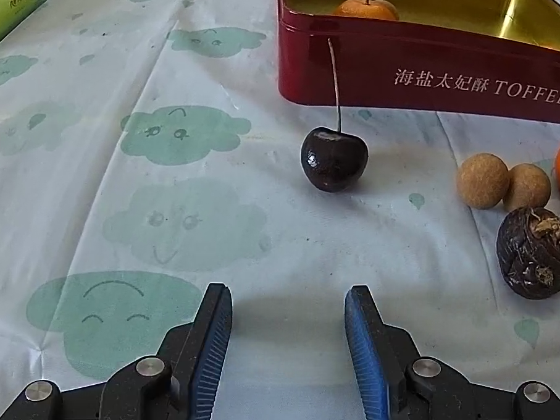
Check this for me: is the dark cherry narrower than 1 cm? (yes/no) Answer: No
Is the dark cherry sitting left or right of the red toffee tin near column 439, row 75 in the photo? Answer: Left
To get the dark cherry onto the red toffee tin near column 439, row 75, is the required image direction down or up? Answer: Up
